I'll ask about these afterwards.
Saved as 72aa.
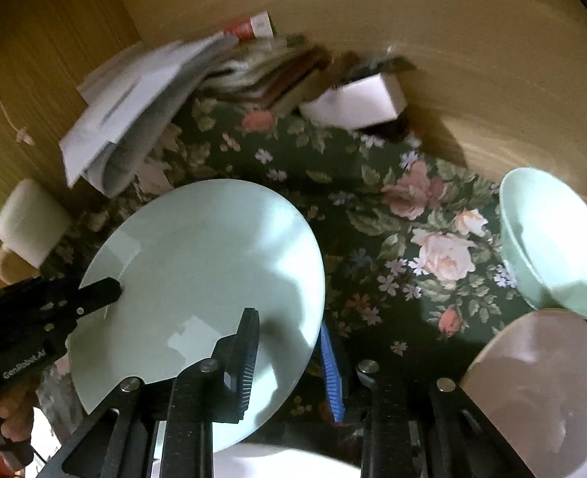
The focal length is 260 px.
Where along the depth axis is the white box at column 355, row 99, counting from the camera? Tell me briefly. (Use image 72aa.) 6.2 inches from the camera.
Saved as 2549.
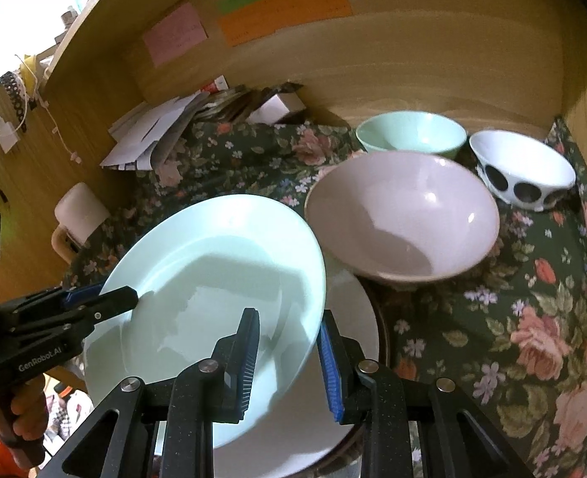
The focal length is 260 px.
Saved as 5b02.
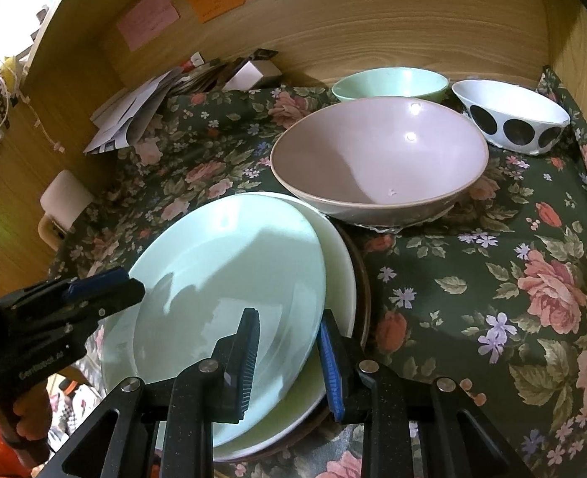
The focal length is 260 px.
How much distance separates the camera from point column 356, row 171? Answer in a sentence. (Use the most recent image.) That's 8.7 inches.
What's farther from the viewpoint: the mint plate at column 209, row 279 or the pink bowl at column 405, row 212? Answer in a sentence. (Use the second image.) The farther one is the pink bowl.
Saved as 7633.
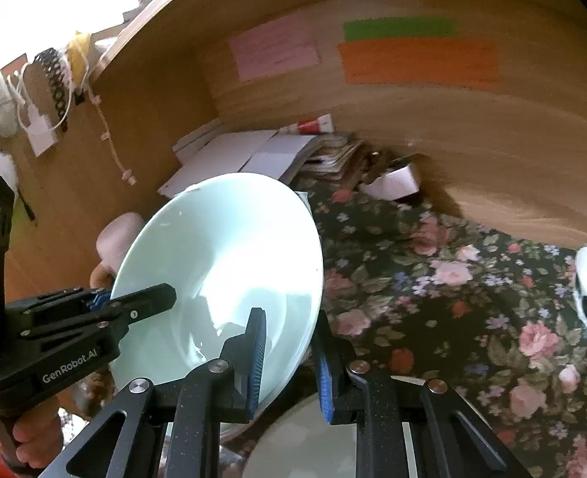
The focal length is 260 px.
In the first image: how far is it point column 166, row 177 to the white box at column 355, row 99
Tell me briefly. Best guess: 6.8 inches.
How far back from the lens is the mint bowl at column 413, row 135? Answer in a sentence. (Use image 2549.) It's 13.0 inches away.
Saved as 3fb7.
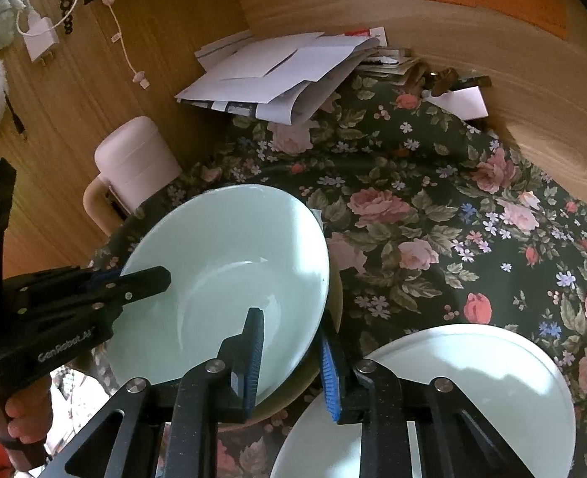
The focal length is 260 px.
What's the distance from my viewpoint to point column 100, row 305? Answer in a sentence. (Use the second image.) That's 5.5 inches.
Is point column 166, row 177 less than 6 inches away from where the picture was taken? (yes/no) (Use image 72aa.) no
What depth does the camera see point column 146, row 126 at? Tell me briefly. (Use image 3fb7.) Looks like 8.7 inches.
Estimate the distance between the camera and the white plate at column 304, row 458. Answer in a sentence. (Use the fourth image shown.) I'd estimate 6.1 inches.
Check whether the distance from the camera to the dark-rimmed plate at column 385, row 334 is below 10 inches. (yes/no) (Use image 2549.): yes
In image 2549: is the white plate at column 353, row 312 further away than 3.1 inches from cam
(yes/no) yes
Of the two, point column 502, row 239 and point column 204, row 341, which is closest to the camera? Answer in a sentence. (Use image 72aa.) Point column 204, row 341 sits closer.
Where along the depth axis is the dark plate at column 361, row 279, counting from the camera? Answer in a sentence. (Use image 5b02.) It's about 5.3 inches away.
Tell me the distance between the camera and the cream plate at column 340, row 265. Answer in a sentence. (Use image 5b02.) Its depth is about 5.5 inches.
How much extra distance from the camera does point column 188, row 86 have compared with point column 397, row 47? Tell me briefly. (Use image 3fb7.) Estimated 1.9 inches.
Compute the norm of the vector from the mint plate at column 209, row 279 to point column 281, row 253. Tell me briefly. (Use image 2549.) Around 2.2 inches.
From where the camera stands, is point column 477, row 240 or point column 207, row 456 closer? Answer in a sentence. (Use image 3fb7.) Point column 207, row 456 is closer.
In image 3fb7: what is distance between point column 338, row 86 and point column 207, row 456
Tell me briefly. Estimated: 10.6 inches.
